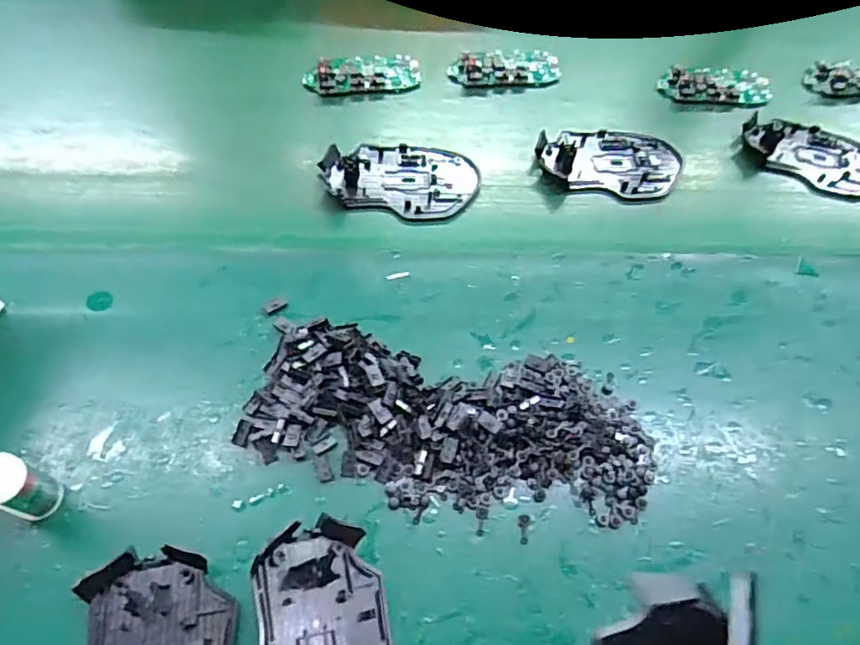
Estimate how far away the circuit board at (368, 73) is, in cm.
49.5
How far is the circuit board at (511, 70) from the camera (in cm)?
51.5
